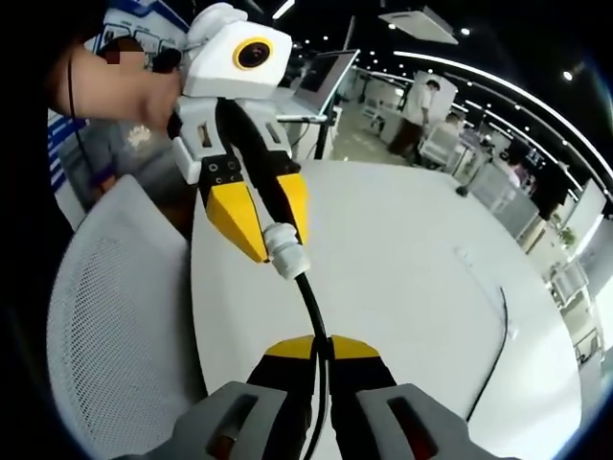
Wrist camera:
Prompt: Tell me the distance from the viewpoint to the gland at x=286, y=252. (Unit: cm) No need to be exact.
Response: 11 centimetres.

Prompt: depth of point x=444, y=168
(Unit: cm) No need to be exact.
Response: 268 centimetres.

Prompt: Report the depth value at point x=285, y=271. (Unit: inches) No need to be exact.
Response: 4 inches.

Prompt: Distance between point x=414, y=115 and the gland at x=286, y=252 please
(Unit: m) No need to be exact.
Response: 3.70 metres.

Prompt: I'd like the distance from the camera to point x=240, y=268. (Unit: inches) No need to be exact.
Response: 12 inches.

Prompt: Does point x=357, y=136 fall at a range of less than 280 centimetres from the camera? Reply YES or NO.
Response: NO.

